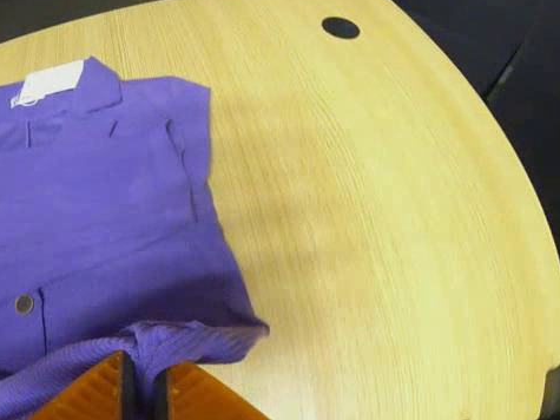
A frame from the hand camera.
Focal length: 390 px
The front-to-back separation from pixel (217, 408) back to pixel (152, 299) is 0.19 metres.
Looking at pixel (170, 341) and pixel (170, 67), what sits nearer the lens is pixel (170, 341).
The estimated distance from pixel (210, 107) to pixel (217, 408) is 0.36 metres.
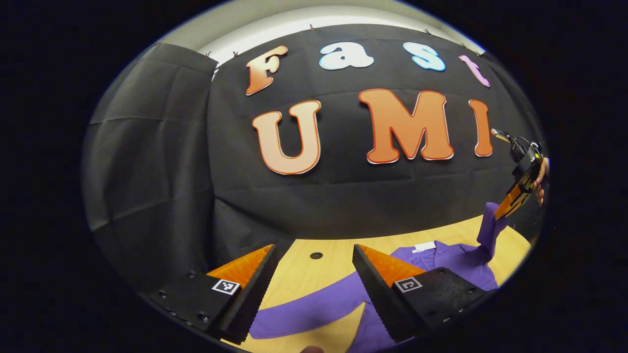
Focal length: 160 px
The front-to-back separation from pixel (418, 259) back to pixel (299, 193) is 0.31 metres.
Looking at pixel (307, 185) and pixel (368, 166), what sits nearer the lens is pixel (368, 166).
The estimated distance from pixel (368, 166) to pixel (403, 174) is 0.16 metres.
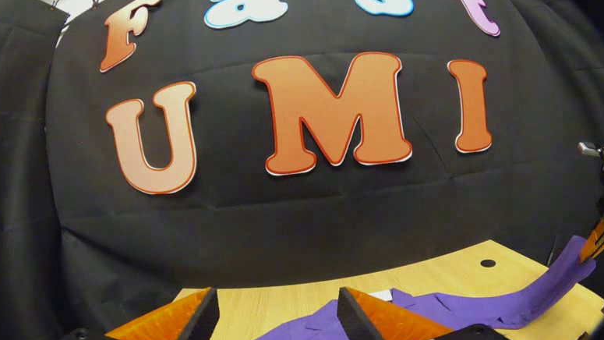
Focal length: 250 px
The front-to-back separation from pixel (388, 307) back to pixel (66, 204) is 0.54 metres.
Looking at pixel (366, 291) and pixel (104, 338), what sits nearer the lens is pixel (104, 338).
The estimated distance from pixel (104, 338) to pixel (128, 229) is 0.84 metres.
